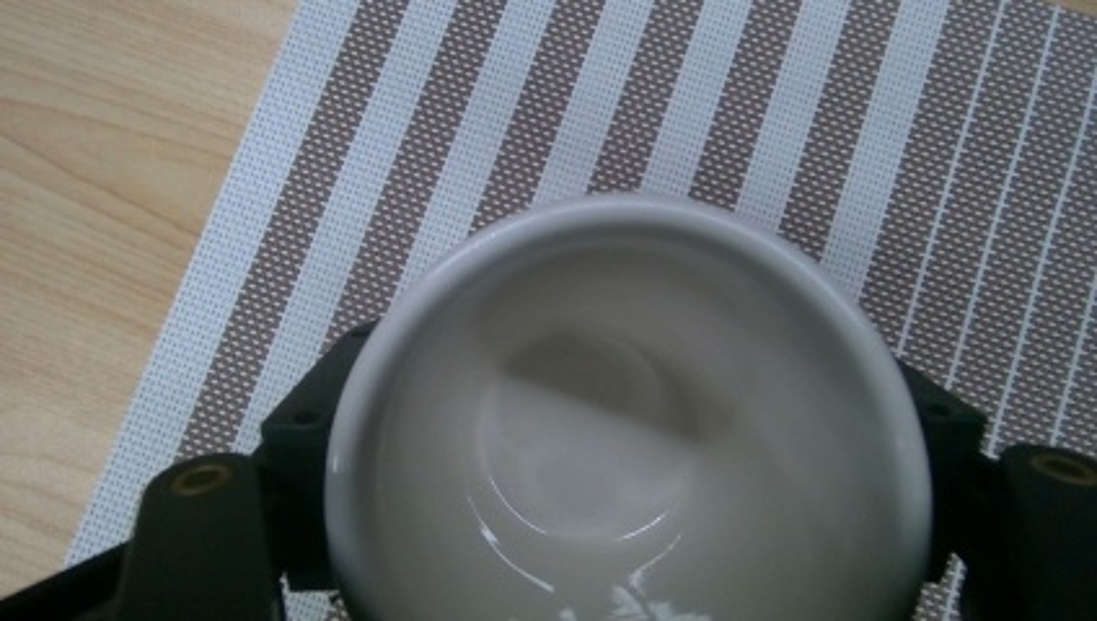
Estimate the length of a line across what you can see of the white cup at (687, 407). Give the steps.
True span ≈ 7.1 cm
Endpoints: (340, 407), (912, 407)
Span in the image = 912 - 340 = 572 px
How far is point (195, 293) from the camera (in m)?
0.13
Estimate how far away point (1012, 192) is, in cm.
13.2
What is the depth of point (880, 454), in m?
0.07
